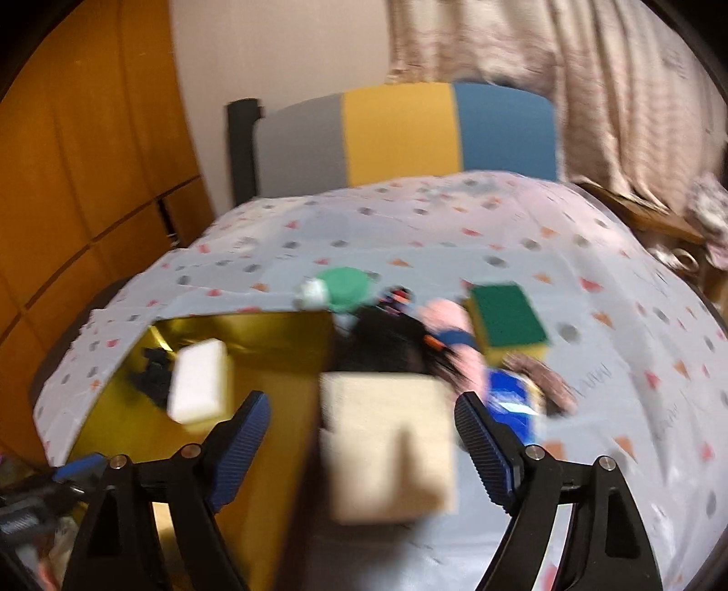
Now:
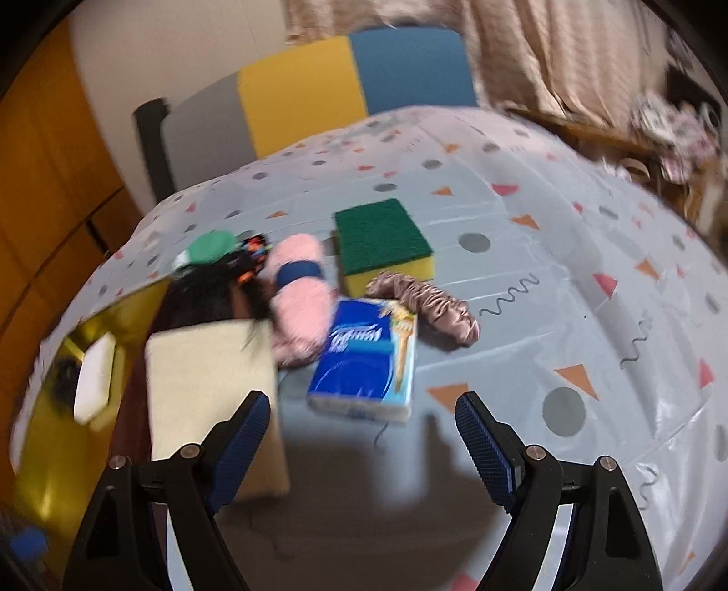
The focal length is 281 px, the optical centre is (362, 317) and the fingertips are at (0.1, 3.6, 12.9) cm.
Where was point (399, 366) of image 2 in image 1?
[535, 426]
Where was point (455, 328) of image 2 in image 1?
[563, 403]
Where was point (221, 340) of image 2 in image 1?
[415, 393]
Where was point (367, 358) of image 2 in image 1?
[516, 419]
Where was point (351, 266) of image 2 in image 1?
[492, 340]
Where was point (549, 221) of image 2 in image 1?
[620, 322]
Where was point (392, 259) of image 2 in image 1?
[521, 341]
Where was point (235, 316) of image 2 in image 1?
[414, 370]
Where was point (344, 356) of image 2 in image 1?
[504, 416]
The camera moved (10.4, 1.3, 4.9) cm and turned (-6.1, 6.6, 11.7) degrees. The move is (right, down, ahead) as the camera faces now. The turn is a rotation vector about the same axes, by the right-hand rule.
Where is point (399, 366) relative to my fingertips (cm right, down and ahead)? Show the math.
Match in image 1: (535, 426)
Lens distortion: too large to triangulate
Depth ≈ 14.2 cm
Right of the camera = (x - centre x) × depth / focal length = (399 - 362) × 14.2 / 281 = 1.9 cm
Down from the camera = (y - centre y) × depth / focal length = (366 - 317) × 14.2 / 281 = 2.5 cm
Offset = (right, down, depth) - fingertips = (1.9, 2.5, 14.2) - (0.1, 3.6, 12.9) = (1.8, -1.1, 1.3) cm
Would closing now pinch that exact spot? no
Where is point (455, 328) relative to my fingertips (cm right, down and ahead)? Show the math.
Match in image 1: (563, 403)
Lens distortion: too large to triangulate
Depth ≈ 15.6 cm
Right of the camera ≈ 5.4 cm
Down from the camera ≈ 0.6 cm
Offset = (right, down, depth) - fingertips = (5.4, 0.6, 15.6) - (0.1, 3.6, 12.9) = (5.3, -3.0, 2.7) cm
Would closing now pinch that exact spot? no
